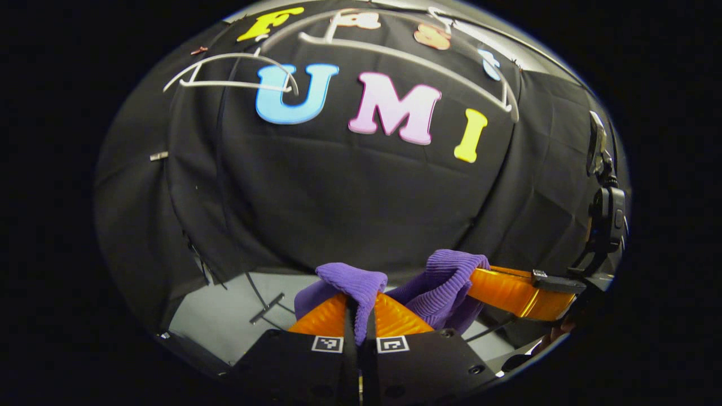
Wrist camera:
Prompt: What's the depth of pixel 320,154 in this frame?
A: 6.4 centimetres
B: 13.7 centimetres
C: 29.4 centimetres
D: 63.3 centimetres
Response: D: 63.3 centimetres

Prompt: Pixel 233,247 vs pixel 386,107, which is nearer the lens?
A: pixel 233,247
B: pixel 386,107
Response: B: pixel 386,107

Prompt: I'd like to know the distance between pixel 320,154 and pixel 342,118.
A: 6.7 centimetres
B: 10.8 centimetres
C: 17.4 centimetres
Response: C: 17.4 centimetres

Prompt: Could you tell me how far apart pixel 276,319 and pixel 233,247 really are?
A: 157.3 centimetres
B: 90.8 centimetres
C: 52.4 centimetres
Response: C: 52.4 centimetres

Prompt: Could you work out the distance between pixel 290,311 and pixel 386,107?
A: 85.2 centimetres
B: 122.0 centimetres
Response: B: 122.0 centimetres

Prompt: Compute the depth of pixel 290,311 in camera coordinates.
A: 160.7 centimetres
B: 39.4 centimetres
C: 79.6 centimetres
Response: C: 79.6 centimetres

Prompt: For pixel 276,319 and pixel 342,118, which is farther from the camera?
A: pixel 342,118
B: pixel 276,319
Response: B: pixel 276,319

